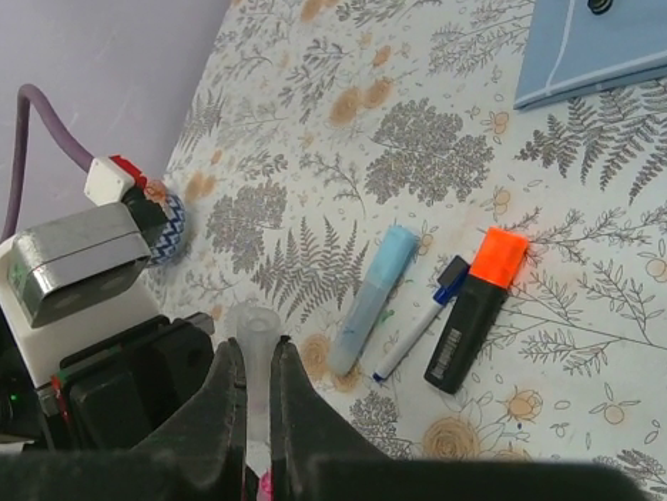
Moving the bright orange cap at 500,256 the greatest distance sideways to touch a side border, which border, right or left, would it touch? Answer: left
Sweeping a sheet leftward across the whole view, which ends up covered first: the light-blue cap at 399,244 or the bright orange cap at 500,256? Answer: the bright orange cap
